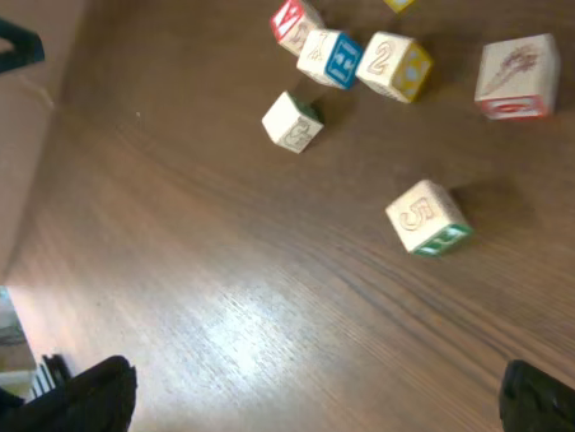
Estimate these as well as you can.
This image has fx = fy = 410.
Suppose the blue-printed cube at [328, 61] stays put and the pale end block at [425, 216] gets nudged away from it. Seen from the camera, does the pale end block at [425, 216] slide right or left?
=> right
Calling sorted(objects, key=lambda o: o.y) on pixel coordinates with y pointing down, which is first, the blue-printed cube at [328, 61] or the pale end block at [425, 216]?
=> the blue-printed cube
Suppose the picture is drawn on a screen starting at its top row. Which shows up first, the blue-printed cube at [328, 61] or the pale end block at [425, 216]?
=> the blue-printed cube
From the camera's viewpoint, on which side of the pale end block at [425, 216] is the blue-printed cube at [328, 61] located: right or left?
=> left
